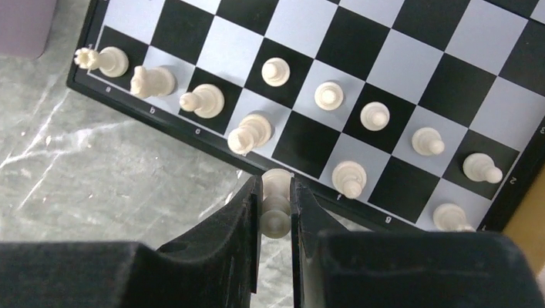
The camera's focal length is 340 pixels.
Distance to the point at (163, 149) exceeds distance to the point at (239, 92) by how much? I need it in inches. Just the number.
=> 1.4
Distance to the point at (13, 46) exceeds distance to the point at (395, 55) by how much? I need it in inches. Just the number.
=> 1.4
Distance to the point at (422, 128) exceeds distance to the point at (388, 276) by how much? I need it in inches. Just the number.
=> 5.9
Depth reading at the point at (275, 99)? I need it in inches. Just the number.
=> 7.7
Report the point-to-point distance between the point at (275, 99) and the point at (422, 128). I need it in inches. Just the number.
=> 3.4
